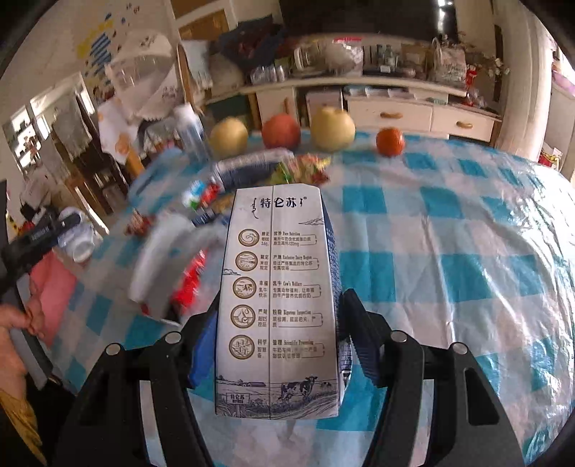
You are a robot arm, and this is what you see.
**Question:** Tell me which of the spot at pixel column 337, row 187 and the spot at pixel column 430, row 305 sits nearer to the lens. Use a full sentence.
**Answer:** Comparing the spot at pixel column 337, row 187 with the spot at pixel column 430, row 305, the nearer to the camera is the spot at pixel column 430, row 305.

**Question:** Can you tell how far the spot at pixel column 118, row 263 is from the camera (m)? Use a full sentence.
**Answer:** Relative to the camera, the spot at pixel column 118, row 263 sits at a depth of 0.274 m.

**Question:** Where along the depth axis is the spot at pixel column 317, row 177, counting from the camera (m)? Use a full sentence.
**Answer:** The spot at pixel column 317, row 177 has a depth from the camera of 0.279 m.

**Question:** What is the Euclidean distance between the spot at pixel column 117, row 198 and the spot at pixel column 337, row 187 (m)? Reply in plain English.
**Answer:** Straight-line distance, the spot at pixel column 117, row 198 to the spot at pixel column 337, row 187: 1.903 m.

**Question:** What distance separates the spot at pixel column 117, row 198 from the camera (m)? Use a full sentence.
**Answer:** The picture puts the spot at pixel column 117, row 198 at a depth of 1.428 m.

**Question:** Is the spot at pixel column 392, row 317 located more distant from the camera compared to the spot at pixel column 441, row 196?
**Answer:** No

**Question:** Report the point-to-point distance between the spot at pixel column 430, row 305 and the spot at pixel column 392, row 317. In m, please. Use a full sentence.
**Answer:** The distance of the spot at pixel column 430, row 305 from the spot at pixel column 392, row 317 is about 0.041 m.

